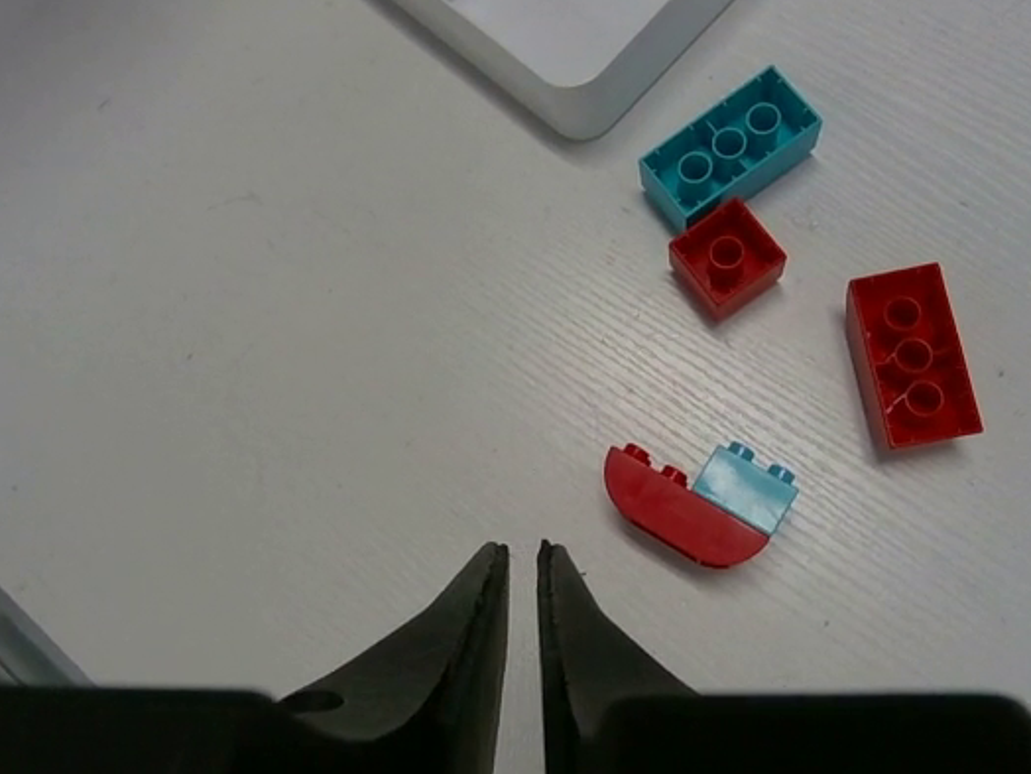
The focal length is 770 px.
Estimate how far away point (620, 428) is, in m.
0.307
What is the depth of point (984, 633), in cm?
27.3
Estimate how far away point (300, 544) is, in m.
0.323
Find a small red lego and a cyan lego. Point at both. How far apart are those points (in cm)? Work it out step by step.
Small red lego: at (902, 327), depth ≈ 27.4 cm
Cyan lego: at (758, 132), depth ≈ 29.4 cm
Offset across the image ≈ 9.1 cm
Depth offset = 29.4 - 27.4 = 2.0 cm
Distance = sqrt(offset across the image^2 + depth offset^2) = sqrt(9.1^2 + 2.0^2) = 9.3 cm
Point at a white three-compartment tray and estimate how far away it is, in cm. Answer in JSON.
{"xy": [579, 58], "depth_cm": 33.3}
